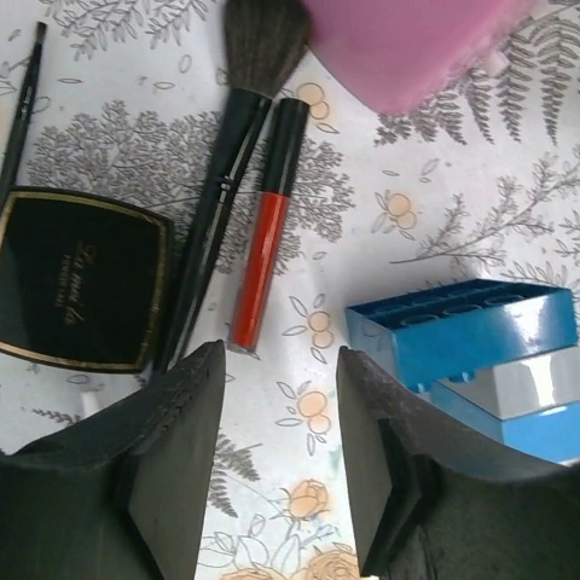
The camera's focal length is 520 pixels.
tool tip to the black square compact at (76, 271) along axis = 0.050m
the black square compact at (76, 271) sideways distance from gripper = 0.075m left
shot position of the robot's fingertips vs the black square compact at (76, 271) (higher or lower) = lower
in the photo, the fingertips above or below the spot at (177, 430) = above
